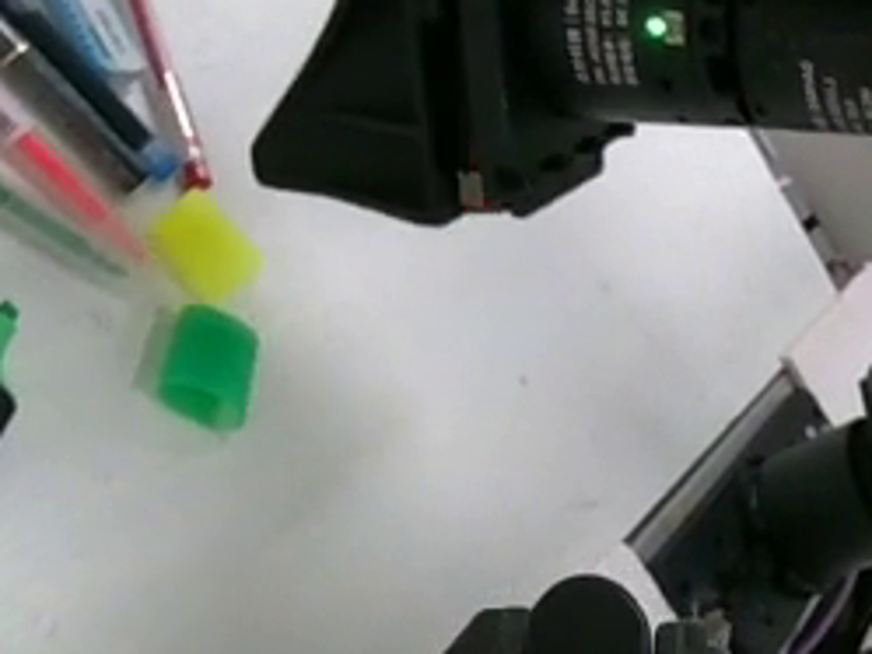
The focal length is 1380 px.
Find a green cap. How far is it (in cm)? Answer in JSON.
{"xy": [204, 382], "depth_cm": 39.3}
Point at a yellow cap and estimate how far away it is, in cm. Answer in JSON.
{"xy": [204, 246], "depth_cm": 42.0}
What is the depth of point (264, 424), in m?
0.421
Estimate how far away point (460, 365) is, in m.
0.506
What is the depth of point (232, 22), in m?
0.473
